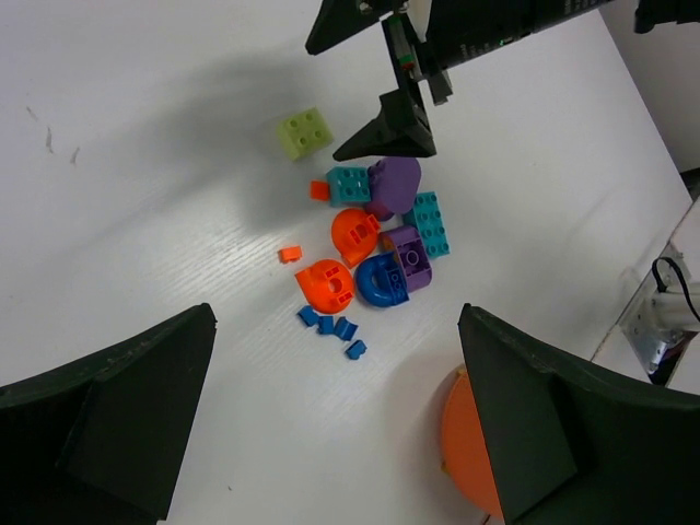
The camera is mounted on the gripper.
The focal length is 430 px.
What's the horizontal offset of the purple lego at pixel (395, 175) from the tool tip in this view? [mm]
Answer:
right by 46 mm
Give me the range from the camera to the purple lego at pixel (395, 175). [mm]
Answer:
385 mm
